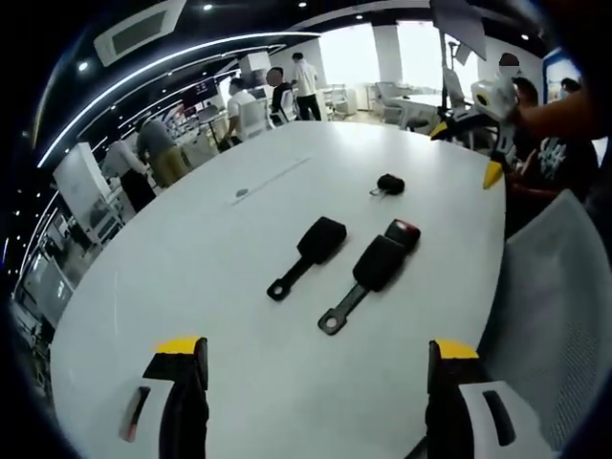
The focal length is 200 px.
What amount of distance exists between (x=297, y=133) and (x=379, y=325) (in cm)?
89.6

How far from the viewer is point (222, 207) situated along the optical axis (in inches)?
19.51

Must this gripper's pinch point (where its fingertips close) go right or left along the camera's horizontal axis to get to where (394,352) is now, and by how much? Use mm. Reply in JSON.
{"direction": "right", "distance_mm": 91}

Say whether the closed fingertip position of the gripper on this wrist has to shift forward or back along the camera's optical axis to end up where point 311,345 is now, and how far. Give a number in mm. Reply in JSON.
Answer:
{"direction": "forward", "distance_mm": 118}

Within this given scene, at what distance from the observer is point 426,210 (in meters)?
0.360

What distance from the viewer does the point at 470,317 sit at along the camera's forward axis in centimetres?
20.7

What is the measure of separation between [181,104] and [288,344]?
4758 millimetres

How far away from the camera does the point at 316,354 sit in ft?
0.736

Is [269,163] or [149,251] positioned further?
[269,163]

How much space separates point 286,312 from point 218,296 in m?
0.127

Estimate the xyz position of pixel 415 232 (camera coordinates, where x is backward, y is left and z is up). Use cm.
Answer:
(-29.6, -15.9, 1.9)

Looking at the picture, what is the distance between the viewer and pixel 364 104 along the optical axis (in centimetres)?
381.3

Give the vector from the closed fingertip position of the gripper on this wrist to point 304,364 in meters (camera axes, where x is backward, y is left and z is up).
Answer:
(-0.102, 0.017, -0.088)

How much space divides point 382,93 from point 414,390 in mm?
3070

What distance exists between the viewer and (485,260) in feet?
0.845

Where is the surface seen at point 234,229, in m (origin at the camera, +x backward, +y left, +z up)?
(-0.416, 0.176, 0.032)

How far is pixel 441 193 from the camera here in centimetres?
39.0

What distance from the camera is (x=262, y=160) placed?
0.675 metres

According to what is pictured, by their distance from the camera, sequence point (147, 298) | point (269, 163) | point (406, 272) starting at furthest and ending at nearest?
1. point (269, 163)
2. point (147, 298)
3. point (406, 272)

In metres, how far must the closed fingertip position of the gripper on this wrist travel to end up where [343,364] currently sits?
0.130

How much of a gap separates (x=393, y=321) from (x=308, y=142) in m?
0.709

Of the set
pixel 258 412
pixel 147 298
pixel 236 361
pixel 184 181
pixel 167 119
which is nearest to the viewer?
pixel 258 412

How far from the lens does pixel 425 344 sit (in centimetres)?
20.4

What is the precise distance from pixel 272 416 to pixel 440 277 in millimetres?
297

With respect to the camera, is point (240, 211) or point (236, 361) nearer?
point (236, 361)

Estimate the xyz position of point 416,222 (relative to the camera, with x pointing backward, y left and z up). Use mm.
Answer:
(-343, -186, 41)
